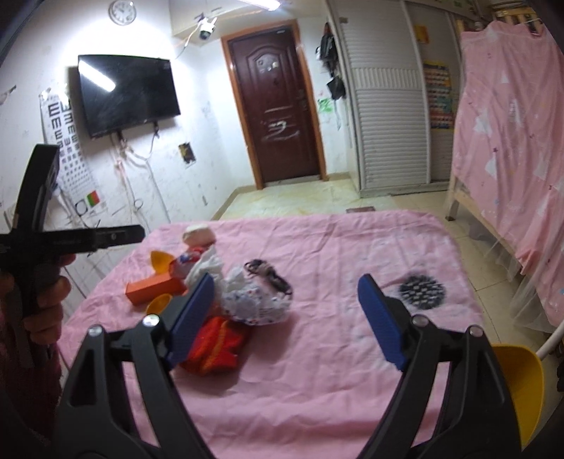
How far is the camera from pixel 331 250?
27.9cm

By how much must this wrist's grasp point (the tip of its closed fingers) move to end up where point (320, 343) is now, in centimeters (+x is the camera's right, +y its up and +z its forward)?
(3.0, -7.1, 4.1)

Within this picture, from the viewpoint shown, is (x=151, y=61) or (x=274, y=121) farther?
(x=274, y=121)

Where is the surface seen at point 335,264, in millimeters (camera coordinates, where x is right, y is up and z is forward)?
(60, -51, 255)

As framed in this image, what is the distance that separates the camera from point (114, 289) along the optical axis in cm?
27.8

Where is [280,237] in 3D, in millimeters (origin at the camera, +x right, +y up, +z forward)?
(-8, -22, 327)

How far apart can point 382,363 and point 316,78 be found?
2.54 m

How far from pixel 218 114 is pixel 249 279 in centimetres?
260.9

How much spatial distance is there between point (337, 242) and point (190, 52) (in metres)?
2.61

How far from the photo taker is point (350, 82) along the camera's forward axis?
4.956 feet

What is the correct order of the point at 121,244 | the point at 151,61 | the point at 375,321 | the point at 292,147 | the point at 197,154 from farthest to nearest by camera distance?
the point at 292,147 > the point at 197,154 > the point at 151,61 > the point at 121,244 > the point at 375,321

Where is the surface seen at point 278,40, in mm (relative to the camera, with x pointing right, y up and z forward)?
(-92, 2163, 1897)

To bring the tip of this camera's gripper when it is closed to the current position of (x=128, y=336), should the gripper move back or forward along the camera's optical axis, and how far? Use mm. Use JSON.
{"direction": "back", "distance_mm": 72}

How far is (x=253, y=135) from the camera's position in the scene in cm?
250.4

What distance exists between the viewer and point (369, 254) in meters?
0.26

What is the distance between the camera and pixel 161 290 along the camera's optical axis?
9.77 inches

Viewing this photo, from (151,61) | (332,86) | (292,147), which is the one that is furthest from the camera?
(292,147)

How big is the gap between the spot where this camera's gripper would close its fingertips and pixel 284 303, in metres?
0.08

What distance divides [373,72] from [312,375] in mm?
2044

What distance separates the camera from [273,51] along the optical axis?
1984 millimetres

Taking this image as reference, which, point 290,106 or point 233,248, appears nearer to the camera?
point 233,248

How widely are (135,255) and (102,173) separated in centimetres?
95.2

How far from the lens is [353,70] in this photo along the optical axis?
1448 millimetres

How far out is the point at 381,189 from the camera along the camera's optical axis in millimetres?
1974

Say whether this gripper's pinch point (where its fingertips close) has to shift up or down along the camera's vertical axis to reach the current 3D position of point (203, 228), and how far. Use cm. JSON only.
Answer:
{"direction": "up", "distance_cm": 2.6}

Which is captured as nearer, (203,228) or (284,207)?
(203,228)

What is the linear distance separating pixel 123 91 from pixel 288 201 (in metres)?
1.87
